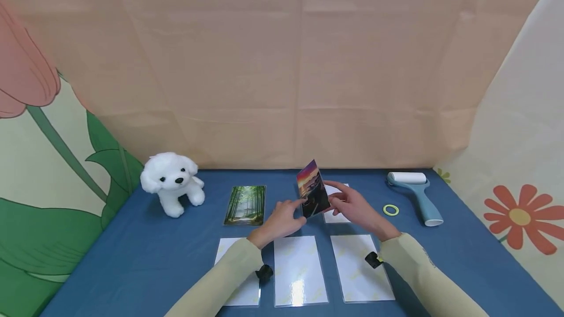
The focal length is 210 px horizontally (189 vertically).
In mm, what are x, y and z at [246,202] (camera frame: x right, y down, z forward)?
(-116, 146, 622)

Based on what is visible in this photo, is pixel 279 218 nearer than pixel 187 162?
Yes

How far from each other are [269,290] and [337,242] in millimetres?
197

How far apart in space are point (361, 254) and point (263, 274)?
9.27 inches

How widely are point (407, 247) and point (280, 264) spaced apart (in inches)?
10.54

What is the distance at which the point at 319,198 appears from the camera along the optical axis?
1.751 ft

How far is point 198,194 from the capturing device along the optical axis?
60.5 centimetres

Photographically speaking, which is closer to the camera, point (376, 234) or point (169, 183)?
point (376, 234)

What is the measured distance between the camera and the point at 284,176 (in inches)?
27.92

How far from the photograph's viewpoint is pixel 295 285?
441 mm

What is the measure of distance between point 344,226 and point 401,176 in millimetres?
270

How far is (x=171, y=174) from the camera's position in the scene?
1.604 ft

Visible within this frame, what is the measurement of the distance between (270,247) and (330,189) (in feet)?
0.704

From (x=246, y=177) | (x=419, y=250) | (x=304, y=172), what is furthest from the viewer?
(x=246, y=177)

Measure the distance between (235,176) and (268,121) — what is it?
0.829 feet

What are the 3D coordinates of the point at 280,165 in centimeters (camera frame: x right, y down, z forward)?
(-1.7, 2.7, 67.8)

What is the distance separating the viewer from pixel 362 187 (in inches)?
27.62

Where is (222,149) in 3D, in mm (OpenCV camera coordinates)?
(-194, -30, 636)

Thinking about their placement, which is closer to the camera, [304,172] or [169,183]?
[169,183]

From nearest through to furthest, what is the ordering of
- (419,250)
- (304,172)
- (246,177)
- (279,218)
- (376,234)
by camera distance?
(419,250), (376,234), (279,218), (304,172), (246,177)

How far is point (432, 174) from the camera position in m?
0.749

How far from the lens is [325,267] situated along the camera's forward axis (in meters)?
0.473

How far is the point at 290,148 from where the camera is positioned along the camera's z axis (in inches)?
25.02
